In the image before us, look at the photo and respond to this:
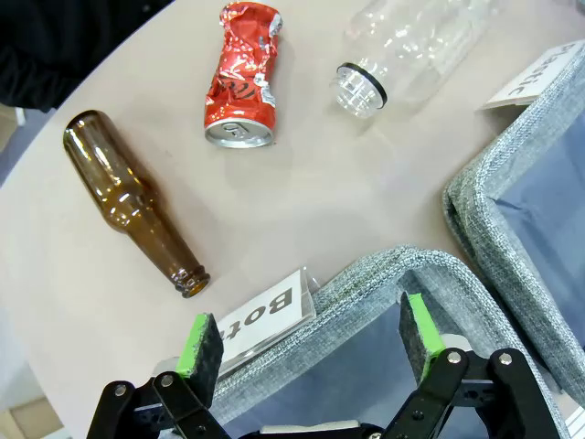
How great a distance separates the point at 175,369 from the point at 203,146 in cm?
21.0

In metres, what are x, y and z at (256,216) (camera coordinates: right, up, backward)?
(-0.028, 0.006, -0.259)

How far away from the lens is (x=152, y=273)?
0.883ft

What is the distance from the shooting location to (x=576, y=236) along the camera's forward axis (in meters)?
0.21

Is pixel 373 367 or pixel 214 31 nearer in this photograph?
pixel 373 367

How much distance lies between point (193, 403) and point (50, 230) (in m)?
0.32

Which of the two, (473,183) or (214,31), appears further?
(214,31)

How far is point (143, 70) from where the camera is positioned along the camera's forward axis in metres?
0.29

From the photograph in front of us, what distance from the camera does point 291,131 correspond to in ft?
0.86

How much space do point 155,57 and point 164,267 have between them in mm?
218

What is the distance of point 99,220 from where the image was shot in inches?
11.16

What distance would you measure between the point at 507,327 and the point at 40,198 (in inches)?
17.49

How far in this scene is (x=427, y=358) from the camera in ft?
0.31

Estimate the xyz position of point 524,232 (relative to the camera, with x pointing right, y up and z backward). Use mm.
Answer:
(182, -6, -217)

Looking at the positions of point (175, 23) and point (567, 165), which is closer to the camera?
point (567, 165)

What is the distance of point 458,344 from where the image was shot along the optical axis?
99mm

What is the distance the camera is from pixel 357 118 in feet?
0.83

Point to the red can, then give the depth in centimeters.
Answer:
(242, 77), 23.0 centimeters
